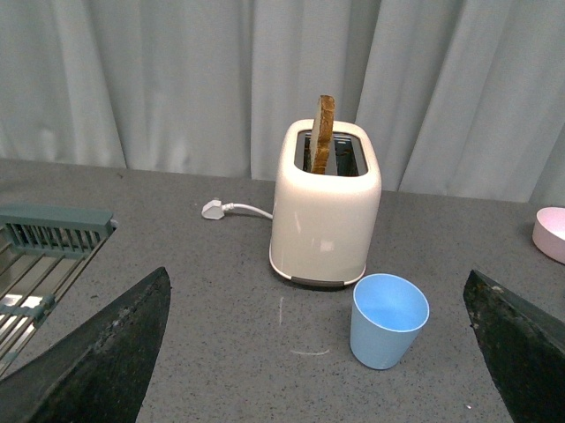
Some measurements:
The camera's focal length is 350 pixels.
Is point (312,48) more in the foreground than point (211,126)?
Yes.
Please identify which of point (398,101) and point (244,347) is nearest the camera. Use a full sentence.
Of point (398,101) and point (244,347), the lower depth value goes to point (244,347).
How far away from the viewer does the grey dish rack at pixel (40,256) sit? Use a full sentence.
The distance between the lens and the grey dish rack at pixel (40,256) is 577 mm.
